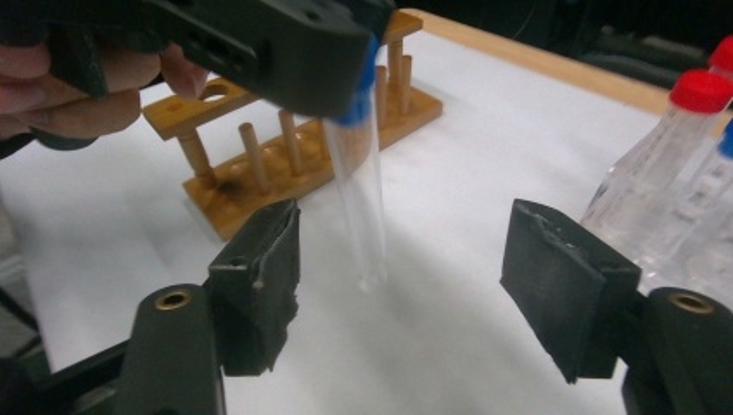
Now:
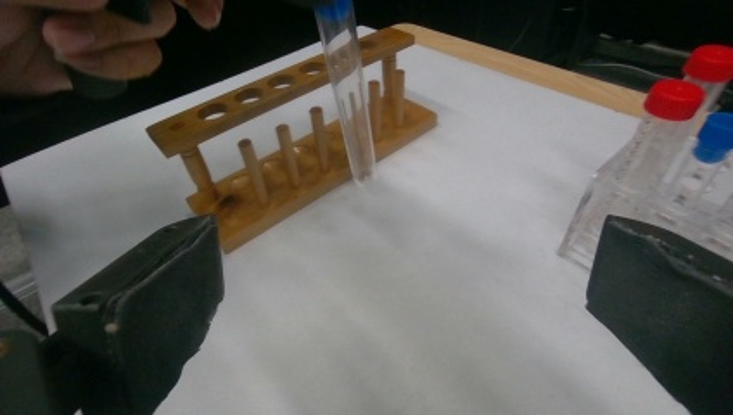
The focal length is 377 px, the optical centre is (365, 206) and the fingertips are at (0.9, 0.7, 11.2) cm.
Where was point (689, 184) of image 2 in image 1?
[709, 182]
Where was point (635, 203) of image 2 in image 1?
[650, 199]
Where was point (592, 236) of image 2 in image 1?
[602, 230]
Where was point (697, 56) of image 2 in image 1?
[724, 47]
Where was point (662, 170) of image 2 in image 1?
[680, 166]
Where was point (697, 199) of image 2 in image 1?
[718, 197]
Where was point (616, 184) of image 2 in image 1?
[632, 179]
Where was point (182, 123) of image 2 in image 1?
[180, 104]
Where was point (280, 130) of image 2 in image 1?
[283, 114]
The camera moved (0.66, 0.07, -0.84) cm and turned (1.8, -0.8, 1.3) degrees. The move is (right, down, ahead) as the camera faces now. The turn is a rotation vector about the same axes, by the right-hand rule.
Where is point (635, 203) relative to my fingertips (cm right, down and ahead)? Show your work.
Same point in image 1: (650, 199)
Lens distortion: small
Corrected for the turn = (650, 199) rotated by (-1.8, 0.8, -1.3) degrees = (658, 204)
Disparity in x = 658 - 635 = 23 px
Pixels from centre = 658 - 365 = 293 px
Depth = (focal length * move right - pixels from centre * move ahead) / disparity = (377 * 0.66 - 293 * (-0.84)) / 23 = (248.82 - (-246.12)) / 23 = 494.94 / 23 = 21.5 cm
Right of the camera = (x - centre x) * depth / focal length = (635 - 365) * 21.5 / 377 = 15.4 cm
Down from the camera = (y - centre y) * depth / focal length = (203 - 206) * 21.5 / 377 = -0.2 cm
Offset = (right, down, depth) - fingertips = (15.4, -0.2, 21.5) - (0.9, 0.7, 11.2) = (14.5, -0.9, 10.3) cm
Is that point where the fingertips would close? no
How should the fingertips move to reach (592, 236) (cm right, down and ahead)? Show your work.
Same point in image 1: (602, 230)
Lens distortion: small
Corrected for the turn = (602, 230) rotated by (-1.8, 0.8, -1.3) degrees = (611, 237)
Disparity in x = 611 - 592 = 19 px
Pixels from centre = 611 - 365 = 246 px
Depth = (focal length * move right - pixels from centre * move ahead) / disparity = (377 * 0.66 - 246 * (-0.84)) / 19 = (248.82 - (-206.64)) / 19 = 455.46 / 19 = 24.0 cm
Right of the camera = (x - centre x) * depth / focal length = (592 - 365) * 24.0 / 377 = 14.5 cm
Down from the camera = (y - centre y) * depth / focal length = (236 - 206) * 24.0 / 377 = 1.9 cm
Offset = (right, down, depth) - fingertips = (14.5, 1.9, 24.0) - (0.9, 0.7, 11.2) = (13.6, 1.2, 12.8) cm
Is that point where the fingertips would close? no
